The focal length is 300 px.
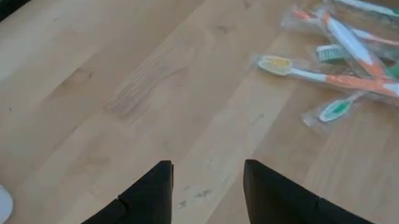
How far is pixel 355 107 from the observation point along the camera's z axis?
0.298 metres

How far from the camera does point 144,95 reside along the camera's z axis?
28.5 centimetres

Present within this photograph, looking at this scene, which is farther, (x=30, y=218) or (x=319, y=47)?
(x=319, y=47)

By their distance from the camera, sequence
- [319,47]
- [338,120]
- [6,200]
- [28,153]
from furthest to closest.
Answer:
[319,47]
[338,120]
[28,153]
[6,200]

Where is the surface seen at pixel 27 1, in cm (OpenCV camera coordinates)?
(-19.7, -12.6, 32.7)

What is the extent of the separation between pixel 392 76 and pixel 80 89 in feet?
0.965

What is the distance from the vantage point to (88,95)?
0.918 ft

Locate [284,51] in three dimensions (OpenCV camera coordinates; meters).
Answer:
(0.089, -0.064, 0.323)

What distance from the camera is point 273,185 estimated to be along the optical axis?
0.083 metres

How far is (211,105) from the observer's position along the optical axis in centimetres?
28.5

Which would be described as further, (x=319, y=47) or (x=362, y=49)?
(x=319, y=47)

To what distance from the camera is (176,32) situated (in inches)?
12.74

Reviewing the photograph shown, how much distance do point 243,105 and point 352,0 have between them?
198mm

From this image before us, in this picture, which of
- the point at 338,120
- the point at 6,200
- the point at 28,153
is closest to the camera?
the point at 6,200

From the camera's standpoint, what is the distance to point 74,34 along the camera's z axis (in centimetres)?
31.2

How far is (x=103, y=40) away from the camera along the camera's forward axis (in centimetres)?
31.2

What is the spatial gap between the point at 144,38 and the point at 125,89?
0.066m

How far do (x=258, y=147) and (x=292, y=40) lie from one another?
13.3 cm

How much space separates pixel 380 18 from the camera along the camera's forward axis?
356 millimetres

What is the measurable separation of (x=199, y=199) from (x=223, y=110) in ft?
0.285

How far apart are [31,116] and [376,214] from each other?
310mm

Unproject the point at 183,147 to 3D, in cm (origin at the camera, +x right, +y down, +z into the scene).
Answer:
(-1.4, 3.2, 26.3)
